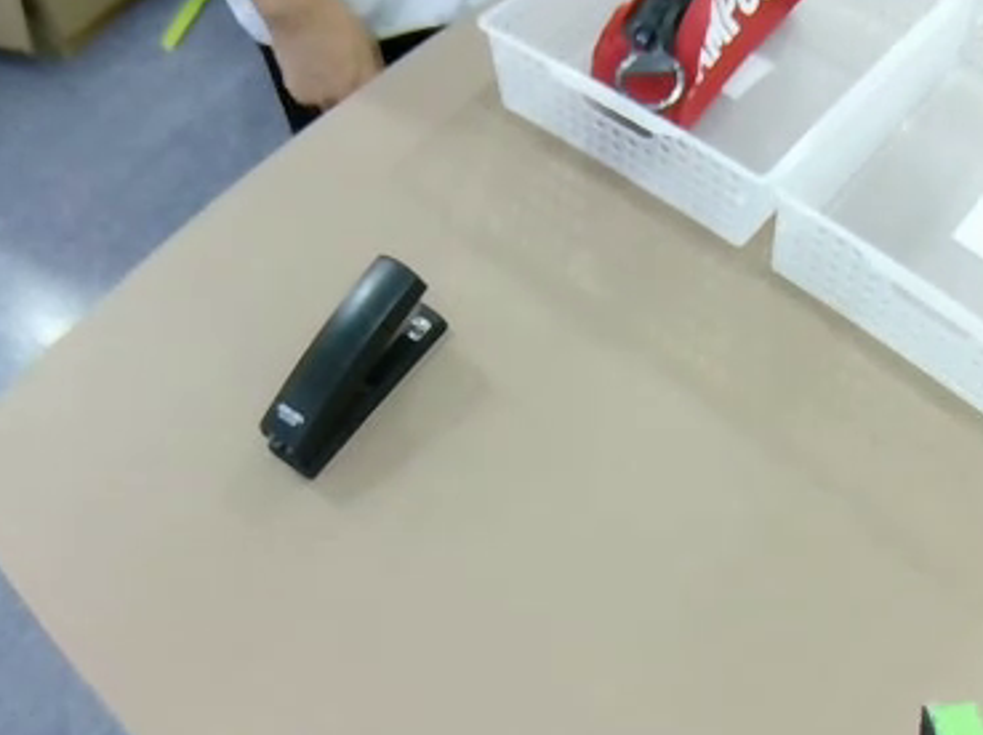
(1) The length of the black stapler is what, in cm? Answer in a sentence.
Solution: The longest visible dimension of the black stapler is 11.6 centimetres.
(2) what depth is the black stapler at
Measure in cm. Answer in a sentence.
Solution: From where the picture was taken, the black stapler is about 48.8 centimetres away.
